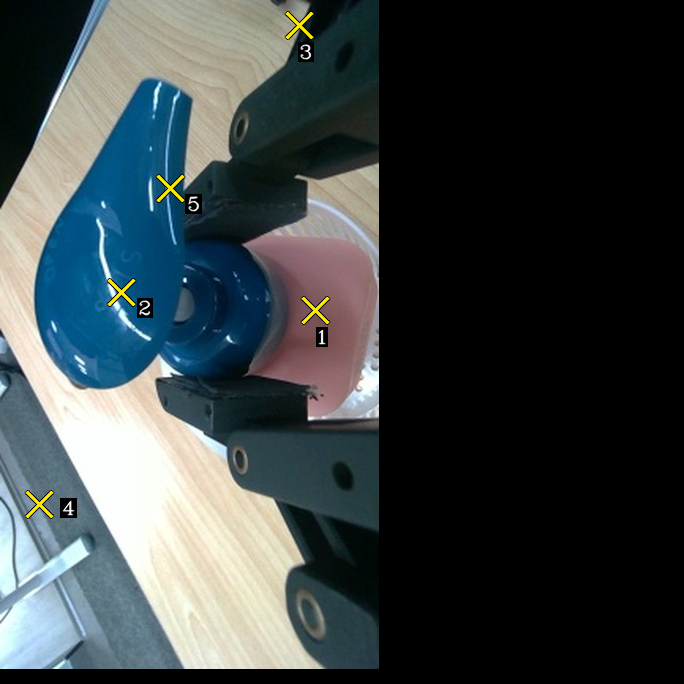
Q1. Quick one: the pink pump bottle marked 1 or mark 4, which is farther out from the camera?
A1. mark 4

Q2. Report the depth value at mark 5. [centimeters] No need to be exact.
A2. 6

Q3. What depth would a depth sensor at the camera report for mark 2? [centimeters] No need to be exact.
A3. 6

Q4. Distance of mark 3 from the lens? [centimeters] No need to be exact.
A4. 26

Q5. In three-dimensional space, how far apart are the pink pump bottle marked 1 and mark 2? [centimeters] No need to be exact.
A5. 6

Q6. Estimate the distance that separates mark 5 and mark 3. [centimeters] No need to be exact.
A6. 30

